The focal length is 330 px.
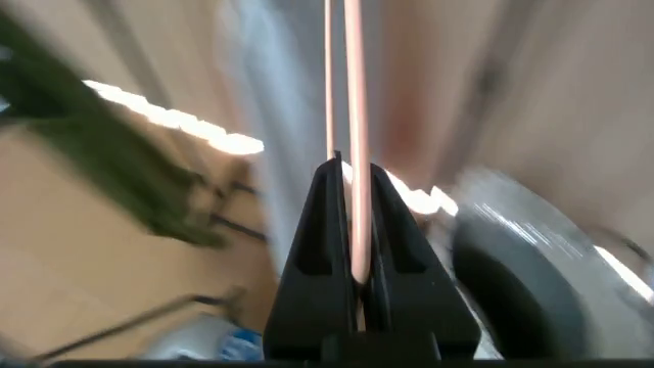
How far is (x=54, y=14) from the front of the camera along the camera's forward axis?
1042mm

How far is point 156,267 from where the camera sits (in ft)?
3.849

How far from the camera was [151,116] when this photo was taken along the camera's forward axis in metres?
1.409

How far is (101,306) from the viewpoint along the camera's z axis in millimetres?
1120

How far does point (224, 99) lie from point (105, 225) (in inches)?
26.51

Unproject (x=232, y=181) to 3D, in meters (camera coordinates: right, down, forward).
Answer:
(-0.354, -0.016, 1.276)

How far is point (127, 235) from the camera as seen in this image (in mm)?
1242

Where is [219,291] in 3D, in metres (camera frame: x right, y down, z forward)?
(-0.357, 0.358, 1.121)

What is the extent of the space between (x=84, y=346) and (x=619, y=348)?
1405mm

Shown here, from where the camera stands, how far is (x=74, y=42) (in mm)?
1134

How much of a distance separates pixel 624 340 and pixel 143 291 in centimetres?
128.1

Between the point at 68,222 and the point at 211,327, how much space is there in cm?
91.9

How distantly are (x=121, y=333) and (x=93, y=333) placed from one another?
95 mm

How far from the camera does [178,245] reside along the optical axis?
1205 millimetres

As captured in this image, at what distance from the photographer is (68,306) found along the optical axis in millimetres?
1129

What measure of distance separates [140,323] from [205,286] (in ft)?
0.764

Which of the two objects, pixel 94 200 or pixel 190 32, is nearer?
pixel 190 32

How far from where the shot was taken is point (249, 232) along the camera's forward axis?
1.216 m

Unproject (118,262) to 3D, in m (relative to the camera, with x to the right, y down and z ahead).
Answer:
(-0.747, 0.276, 1.193)
